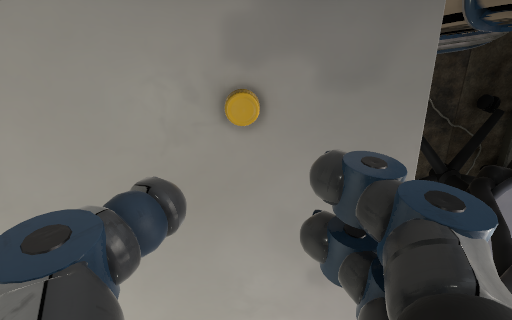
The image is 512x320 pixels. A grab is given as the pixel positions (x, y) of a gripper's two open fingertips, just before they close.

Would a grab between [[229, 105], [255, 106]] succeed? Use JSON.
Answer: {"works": false, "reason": "too_narrow"}

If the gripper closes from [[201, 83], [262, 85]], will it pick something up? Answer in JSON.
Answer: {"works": false, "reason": "slips"}

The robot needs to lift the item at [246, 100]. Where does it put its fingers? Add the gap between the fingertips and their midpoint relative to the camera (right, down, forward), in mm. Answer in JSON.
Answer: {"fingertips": [[213, 105], [271, 106]], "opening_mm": 52, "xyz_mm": [-12, -49, 239]}

